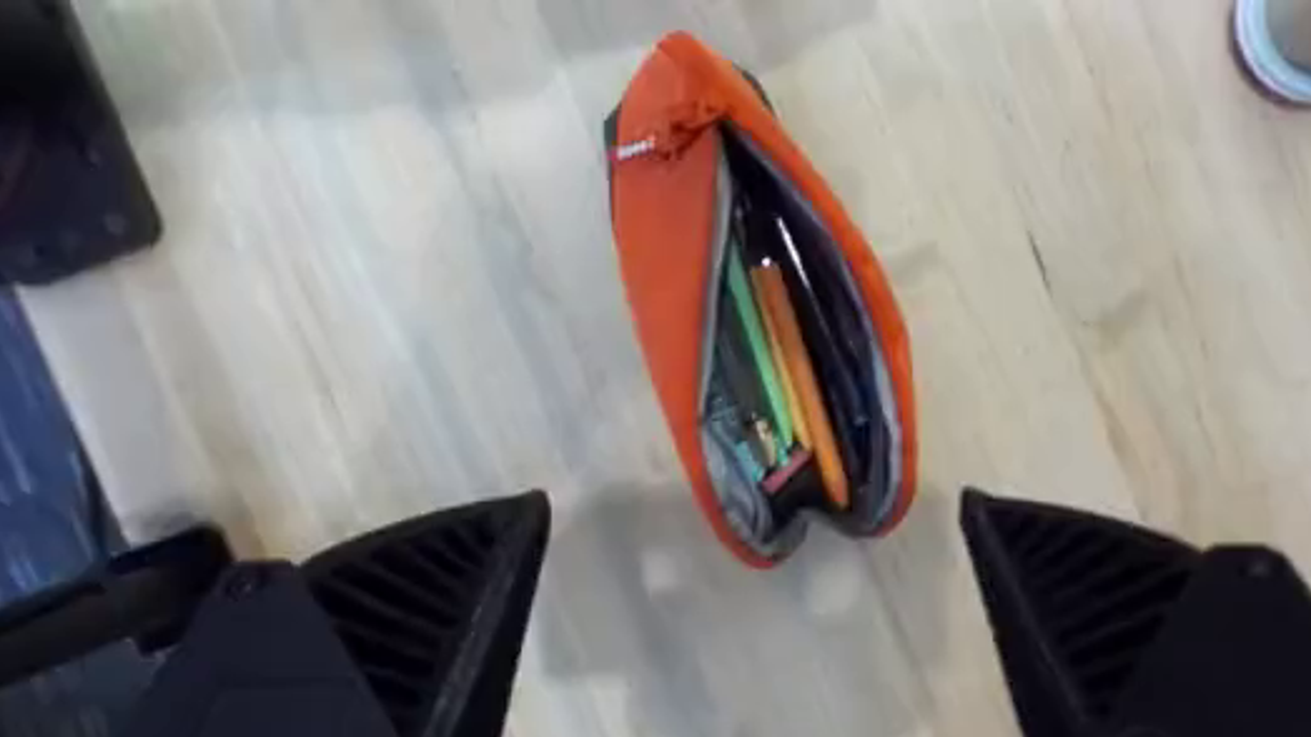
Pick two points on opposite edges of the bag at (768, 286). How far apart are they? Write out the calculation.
True size ≈ 9.7 cm
Edge pixels: (636, 331), (869, 253)
Size in pixels = √((869 - 636)² + (331 - 253)²) = 246 px
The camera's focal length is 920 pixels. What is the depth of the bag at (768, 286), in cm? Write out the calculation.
Depth = focal length × true size / size in pixels = 920 × 9.7 / 246 = 36.3 cm
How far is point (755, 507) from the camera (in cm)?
39.7
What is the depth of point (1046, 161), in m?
0.449
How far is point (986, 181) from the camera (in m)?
0.447
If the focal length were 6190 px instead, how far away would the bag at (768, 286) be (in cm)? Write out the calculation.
Depth = focal length × true size / size in pixels = 6190 × 9.7 / 246 = 244.1 cm
